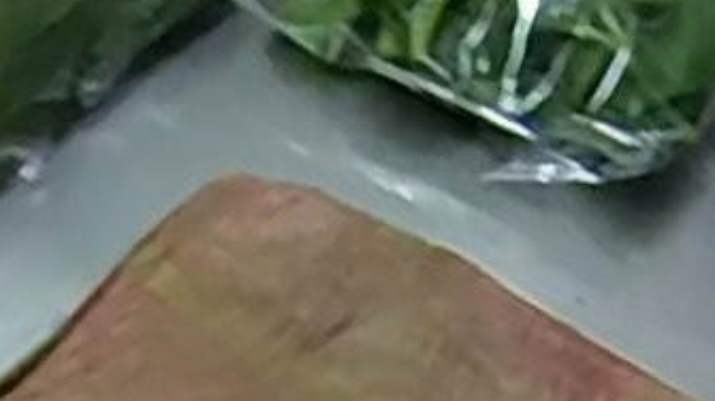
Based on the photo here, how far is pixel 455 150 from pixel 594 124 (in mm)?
83

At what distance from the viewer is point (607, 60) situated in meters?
0.753

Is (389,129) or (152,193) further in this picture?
(152,193)

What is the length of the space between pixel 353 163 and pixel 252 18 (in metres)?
0.092

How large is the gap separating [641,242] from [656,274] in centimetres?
1.8

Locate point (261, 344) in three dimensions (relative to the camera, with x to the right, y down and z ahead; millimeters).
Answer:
(-40, 61, 663)

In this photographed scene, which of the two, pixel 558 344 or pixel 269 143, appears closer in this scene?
pixel 558 344

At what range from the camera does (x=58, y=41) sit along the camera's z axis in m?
0.772

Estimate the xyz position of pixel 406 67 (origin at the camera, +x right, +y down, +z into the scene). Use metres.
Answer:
(0.024, -0.064, 0.754)

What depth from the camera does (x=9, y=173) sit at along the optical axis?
72.2 cm

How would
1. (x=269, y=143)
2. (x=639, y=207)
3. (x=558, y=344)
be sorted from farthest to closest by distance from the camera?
(x=269, y=143)
(x=639, y=207)
(x=558, y=344)

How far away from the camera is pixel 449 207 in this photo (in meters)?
0.797

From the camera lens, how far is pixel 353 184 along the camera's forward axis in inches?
32.83

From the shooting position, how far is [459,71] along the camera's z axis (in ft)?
2.517

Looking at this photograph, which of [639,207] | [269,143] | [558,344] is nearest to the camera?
[558,344]

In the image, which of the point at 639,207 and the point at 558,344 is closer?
the point at 558,344

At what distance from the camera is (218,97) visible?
840 millimetres

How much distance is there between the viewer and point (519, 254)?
790mm

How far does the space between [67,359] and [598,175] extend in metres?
0.261

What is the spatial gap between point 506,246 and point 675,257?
0.306 ft

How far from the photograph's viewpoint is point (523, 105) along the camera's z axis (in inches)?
29.67

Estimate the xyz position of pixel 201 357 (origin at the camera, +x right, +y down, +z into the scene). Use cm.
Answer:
(-6.5, 6.6, 66.2)
